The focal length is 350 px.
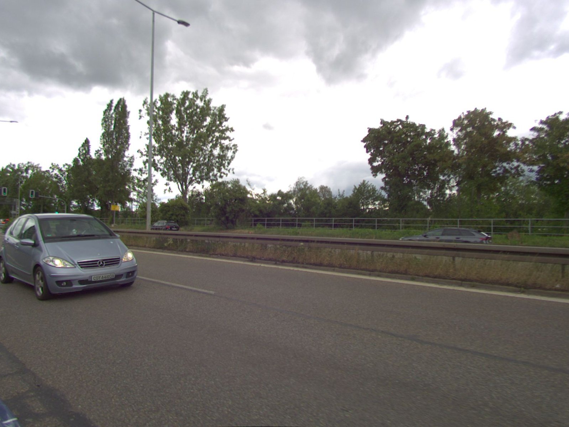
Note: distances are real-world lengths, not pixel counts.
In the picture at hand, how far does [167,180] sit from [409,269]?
173 feet

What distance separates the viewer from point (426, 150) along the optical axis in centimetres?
3115

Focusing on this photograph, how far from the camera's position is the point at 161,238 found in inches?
584

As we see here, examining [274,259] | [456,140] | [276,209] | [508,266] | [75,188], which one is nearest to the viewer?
[508,266]

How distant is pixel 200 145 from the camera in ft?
146

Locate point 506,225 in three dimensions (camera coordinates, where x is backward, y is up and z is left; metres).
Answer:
(-30.50, -0.94, -18.29)

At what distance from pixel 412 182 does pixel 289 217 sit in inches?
573

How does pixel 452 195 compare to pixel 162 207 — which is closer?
pixel 452 195

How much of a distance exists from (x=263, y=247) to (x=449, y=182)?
98.1ft

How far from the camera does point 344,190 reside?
42197 millimetres

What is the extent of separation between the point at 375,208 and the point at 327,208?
5296mm

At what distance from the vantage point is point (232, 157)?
53.0 meters

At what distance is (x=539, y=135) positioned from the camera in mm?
27794

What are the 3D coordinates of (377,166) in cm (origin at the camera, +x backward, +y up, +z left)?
(-3457, 434, -887)

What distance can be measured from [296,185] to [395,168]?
55.0ft

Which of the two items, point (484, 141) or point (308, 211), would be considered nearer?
point (484, 141)

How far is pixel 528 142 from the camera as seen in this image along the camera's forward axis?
2600 cm

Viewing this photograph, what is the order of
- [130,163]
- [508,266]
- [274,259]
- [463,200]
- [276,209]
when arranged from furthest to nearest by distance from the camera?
[130,163], [276,209], [463,200], [274,259], [508,266]

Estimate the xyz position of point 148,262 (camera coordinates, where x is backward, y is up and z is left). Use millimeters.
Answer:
(-10789, -1468, 4239)

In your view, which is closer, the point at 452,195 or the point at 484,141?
the point at 484,141

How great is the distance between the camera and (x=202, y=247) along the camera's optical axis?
44.3 feet

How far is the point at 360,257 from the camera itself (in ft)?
31.3

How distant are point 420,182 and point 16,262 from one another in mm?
37483
